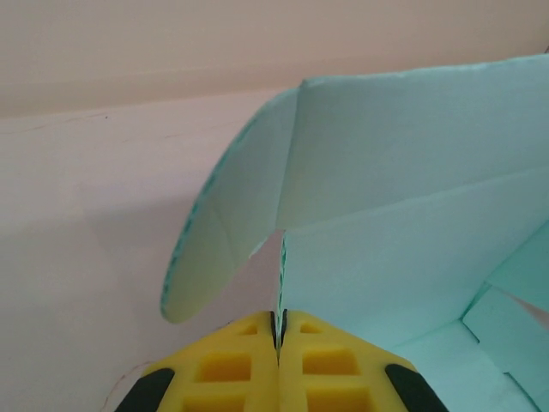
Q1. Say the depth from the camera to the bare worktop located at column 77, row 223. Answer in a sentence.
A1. That's 25.2 cm.

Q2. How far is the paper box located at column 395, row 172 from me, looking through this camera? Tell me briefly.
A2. 9.9 cm from the camera.

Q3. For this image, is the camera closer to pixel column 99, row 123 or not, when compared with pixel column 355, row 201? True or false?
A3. false

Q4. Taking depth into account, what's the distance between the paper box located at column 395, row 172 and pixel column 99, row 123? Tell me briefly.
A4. approx 33.7 cm

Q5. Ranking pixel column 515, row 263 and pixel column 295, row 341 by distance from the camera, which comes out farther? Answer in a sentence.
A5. Pixel column 515, row 263 is the farther one.

